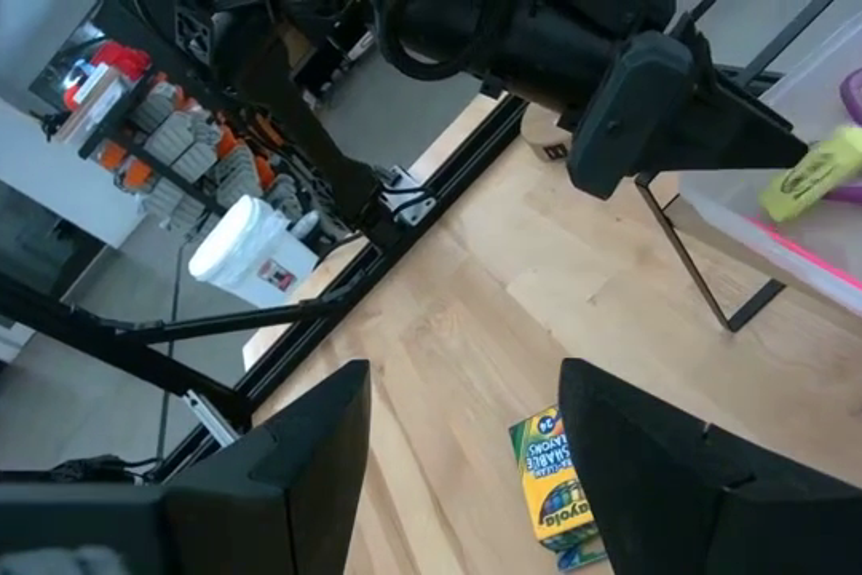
Would shifting the yellow eraser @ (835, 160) to the right be the way to align it with the stationary gripper? Return JSON.
Answer: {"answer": false}
If the camera-carrying gripper advances 10 centimeters, do the fingertips travel past the point even with the yellow eraser? Return JSON.
Answer: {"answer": false}
I need the gripper to get away from the yellow eraser. In the image, should it go down or up? Return JSON.
Answer: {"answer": "down"}
